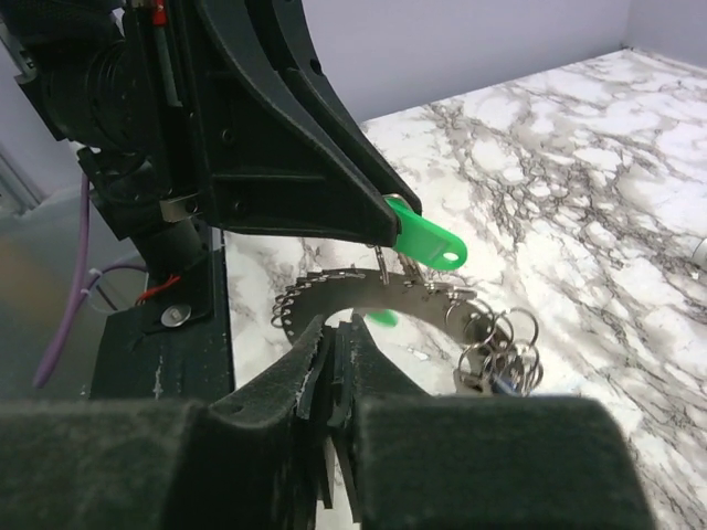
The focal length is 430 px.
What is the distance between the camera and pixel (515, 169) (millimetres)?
approx. 522 millimetres
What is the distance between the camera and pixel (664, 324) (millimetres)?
approx. 335 millimetres
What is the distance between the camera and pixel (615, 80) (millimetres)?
approx. 651 millimetres
